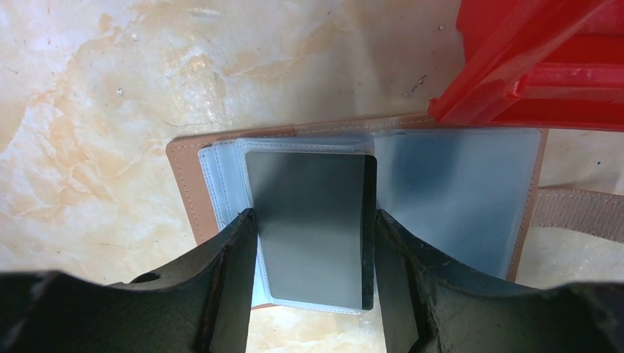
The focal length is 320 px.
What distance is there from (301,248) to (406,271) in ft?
0.224

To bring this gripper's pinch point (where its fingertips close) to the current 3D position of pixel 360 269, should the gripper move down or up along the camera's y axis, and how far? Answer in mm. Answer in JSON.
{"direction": "down", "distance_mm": 26}

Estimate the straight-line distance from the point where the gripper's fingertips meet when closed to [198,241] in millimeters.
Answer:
69

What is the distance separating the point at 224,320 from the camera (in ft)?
0.287

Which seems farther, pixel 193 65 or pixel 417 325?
pixel 193 65

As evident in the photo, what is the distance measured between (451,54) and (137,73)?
0.123 meters

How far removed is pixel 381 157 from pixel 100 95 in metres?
0.122

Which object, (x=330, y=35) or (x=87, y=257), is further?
(x=87, y=257)

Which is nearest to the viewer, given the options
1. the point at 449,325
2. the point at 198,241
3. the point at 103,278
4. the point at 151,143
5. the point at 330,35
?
the point at 449,325

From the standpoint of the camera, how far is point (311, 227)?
14.4 cm

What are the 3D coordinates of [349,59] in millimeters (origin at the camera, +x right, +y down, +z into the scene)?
(12, -44, 120)

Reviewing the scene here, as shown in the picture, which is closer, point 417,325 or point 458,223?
point 417,325

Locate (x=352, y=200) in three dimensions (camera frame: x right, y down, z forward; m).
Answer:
(0.015, 0.010, 0.135)

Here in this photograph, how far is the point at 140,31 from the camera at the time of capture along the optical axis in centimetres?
12.0

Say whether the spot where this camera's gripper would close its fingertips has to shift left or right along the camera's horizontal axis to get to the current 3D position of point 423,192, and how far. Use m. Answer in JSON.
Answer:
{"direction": "right", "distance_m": 0.047}

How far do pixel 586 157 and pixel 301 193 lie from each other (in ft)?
0.398

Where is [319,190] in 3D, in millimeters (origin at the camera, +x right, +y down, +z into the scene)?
(1, 6, 135)

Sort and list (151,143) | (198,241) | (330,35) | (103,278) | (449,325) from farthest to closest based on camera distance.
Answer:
(103,278) → (198,241) → (151,143) → (330,35) → (449,325)

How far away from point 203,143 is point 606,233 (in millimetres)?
193

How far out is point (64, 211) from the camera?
0.166 m

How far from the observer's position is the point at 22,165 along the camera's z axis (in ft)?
0.503

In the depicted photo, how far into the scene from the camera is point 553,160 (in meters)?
0.134

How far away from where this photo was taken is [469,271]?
80 millimetres

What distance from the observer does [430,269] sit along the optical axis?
0.264 feet

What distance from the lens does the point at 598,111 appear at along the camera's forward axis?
0.290 feet

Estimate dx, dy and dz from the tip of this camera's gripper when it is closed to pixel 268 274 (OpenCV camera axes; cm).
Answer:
(-2.5, 3.1, 1.3)

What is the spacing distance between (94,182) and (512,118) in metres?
0.179
